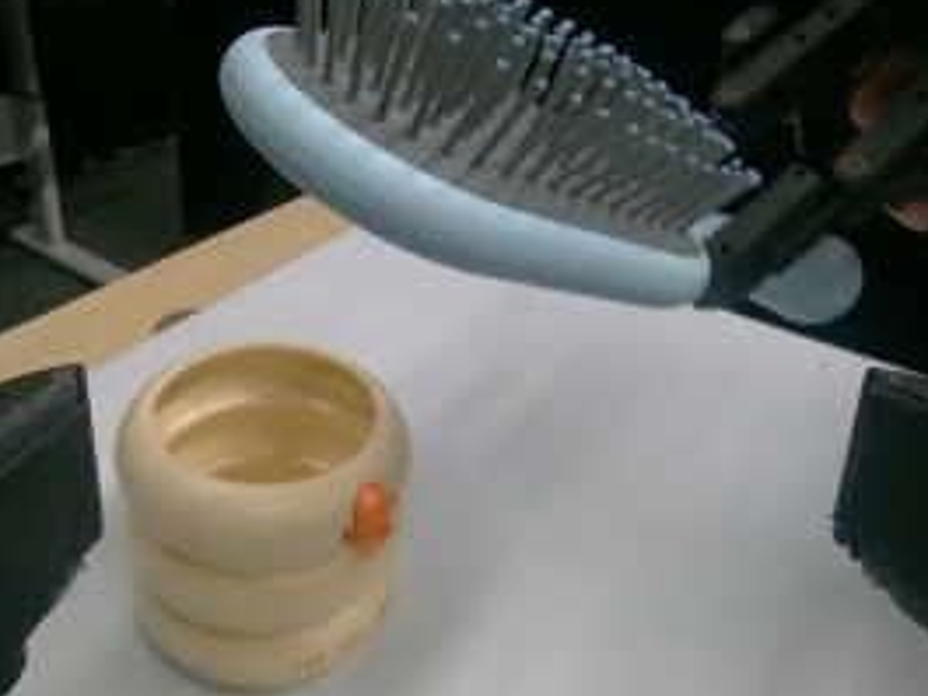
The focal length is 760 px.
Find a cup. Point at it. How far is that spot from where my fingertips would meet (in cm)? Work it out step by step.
Where the fingertips would meet: at (464, 393), depth ≈ 11.4 cm
Cup: at (260, 438), depth ≈ 31.5 cm
Ahead = object depth - fingertip depth = 31.5 - 11.4 = 20.1 cm
Right of the fingertips ≈ -6.7 cm
Down from the fingertips ≈ 3.2 cm
Straight-line distance = √(ahead² + right² + down²) = √(20.1² + (-6.7)² + 3.2²) = 21.4 cm
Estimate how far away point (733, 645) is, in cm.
32.3
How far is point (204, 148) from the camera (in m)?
1.611
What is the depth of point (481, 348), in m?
0.494
